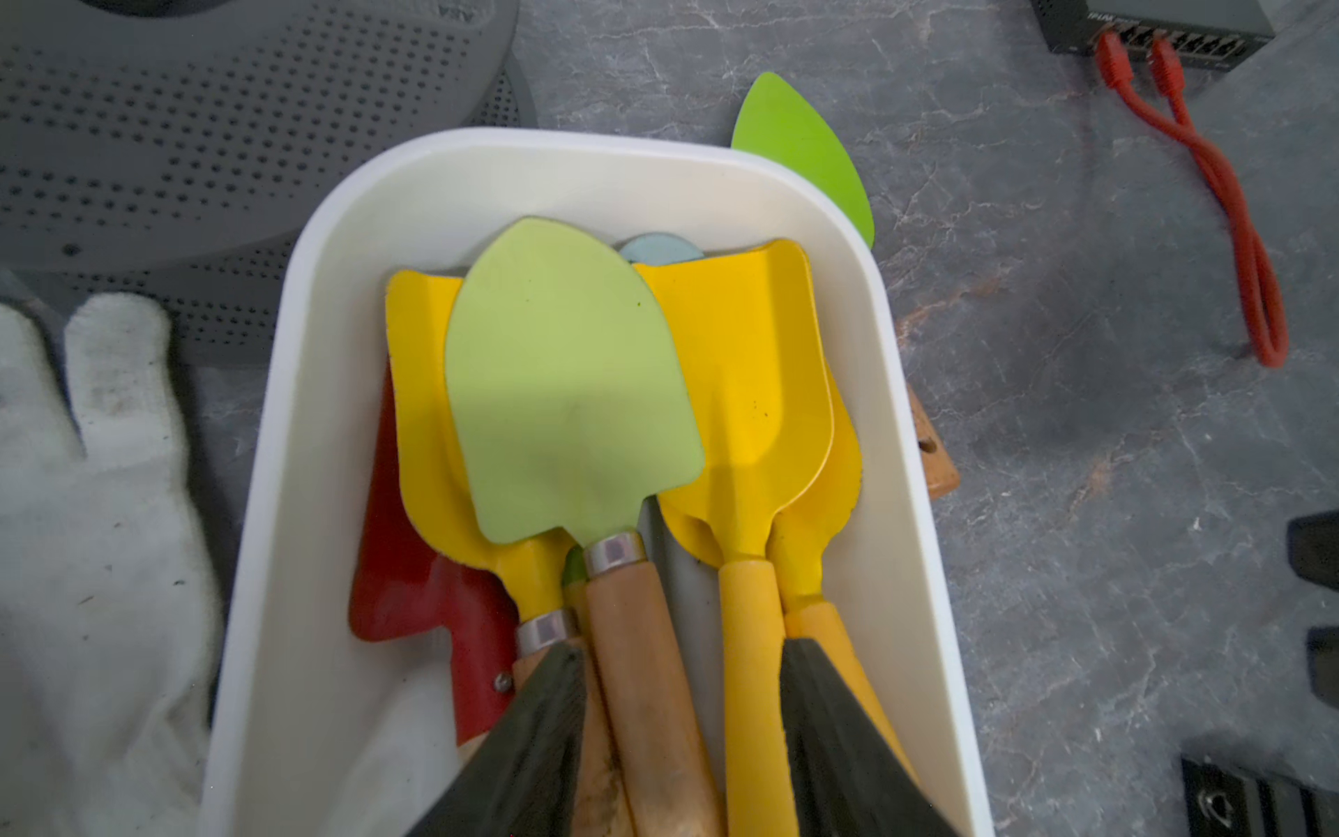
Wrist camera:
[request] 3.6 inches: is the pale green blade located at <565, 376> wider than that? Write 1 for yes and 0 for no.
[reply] 0
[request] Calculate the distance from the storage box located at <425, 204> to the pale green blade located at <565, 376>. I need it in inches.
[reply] Roughly 2.3 inches.
